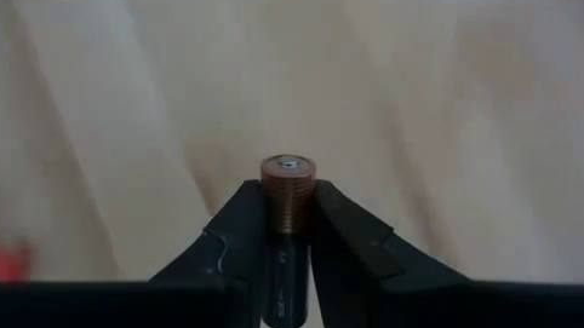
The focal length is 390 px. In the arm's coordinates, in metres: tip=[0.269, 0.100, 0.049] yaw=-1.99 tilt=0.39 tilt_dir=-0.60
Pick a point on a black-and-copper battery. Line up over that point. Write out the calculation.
Black-and-copper battery: at (287, 171)
Spot straight below the gripper: (284, 193)
Error right in the image ≈ -0.002 m
Error up in the image ≈ 0.008 m
Image right, in the arm's axes = (cos(yaw), sin(yaw)) = (cos(-1.99), sin(-1.99)) = (-0.407, -0.913)
Image up, in the arm's axes = (-sin(yaw), cos(yaw)) = (0.913, -0.407)
Move = error right · image right + error up · image up = -0.002 · (-0.407, -0.913) + 0.008 · (0.913, -0.407) = (0.008, -0.001) m
Target = tip + move = (0.269, 0.100) + (0.008, -0.001) = (0.277, 0.099) m
Distance to move = √(0.008² + (-0.001)²) = 0.008 m
Lined up to begin with (within 0.02 m)? 0.008 < 0.02, so yes
